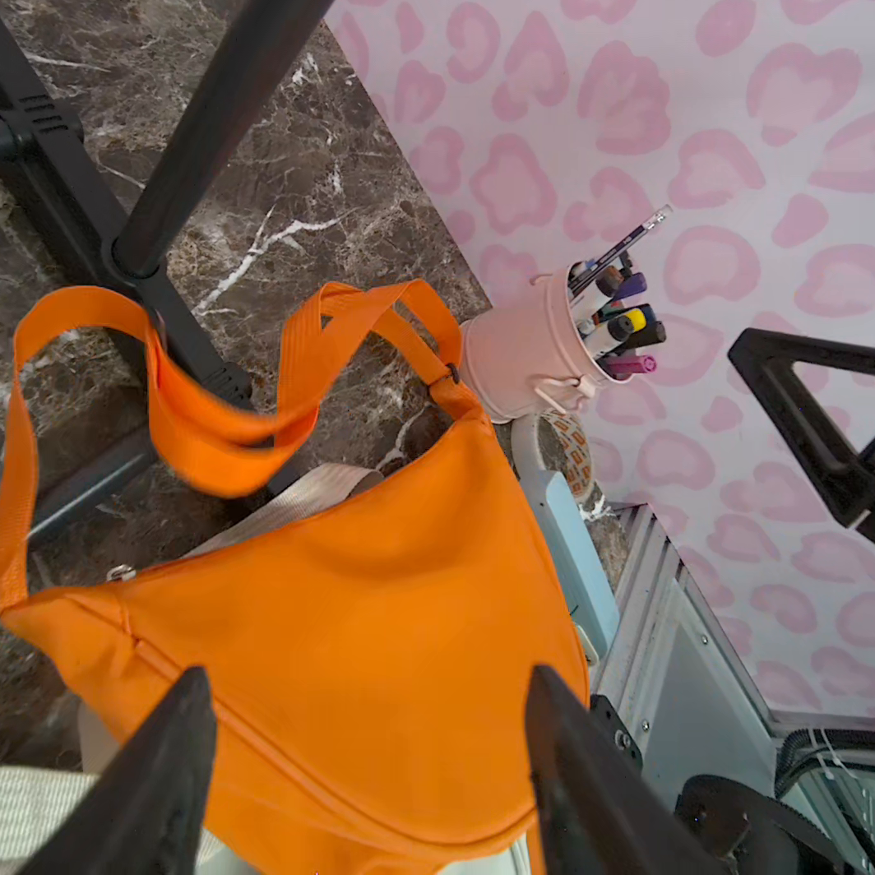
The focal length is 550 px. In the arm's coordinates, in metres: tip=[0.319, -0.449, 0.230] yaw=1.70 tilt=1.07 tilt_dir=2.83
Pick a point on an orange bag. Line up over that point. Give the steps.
Orange bag: at (372, 626)
Going straight down, the gripper lands at: (142, 678)
Offset right in the picture ≈ 0.095 m
Offset up in the picture ≈ 0.018 m
Picture right, in the arm's axes = (cos(yaw), sin(yaw)) = (cos(1.70), sin(1.70)) = (-0.129, 0.992)
Picture up, in the arm's axes = (-sin(yaw), cos(yaw)) = (-0.992, -0.129)
Move = offset right × picture right + offset up × picture up = 0.095 × (-0.129, 0.992) + 0.018 × (-0.992, -0.129) = (-0.030, 0.092) m
Goal = tip + move = (0.319, -0.449) + (-0.030, 0.092) = (0.289, -0.357) m
Distance to move = √((-0.030)² + 0.092²) = 0.097 m
Already lined up (within 0.02 m)? 0.097 ≥ 0.02, so no
